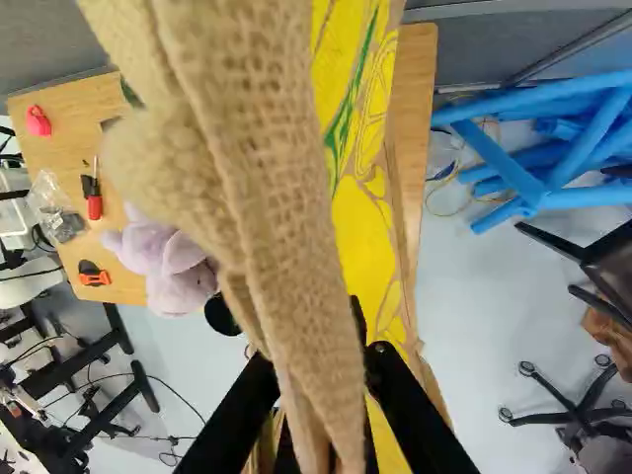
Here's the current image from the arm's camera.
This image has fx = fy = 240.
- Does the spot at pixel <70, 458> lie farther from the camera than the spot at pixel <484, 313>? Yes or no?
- yes
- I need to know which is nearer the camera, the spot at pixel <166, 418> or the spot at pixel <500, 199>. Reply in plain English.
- Weighing the spot at pixel <166, 418> against the spot at pixel <500, 199> for camera distance, the nearer is the spot at pixel <500, 199>.
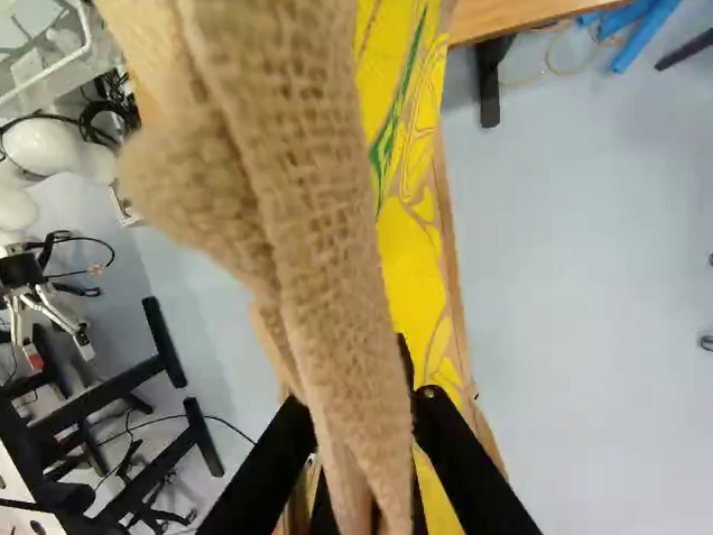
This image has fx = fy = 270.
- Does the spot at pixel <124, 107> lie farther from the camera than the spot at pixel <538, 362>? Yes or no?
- no
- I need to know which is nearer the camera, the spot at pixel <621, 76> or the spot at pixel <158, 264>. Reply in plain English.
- Weighing the spot at pixel <621, 76> against the spot at pixel <158, 264> for camera distance, the nearer is the spot at pixel <621, 76>.
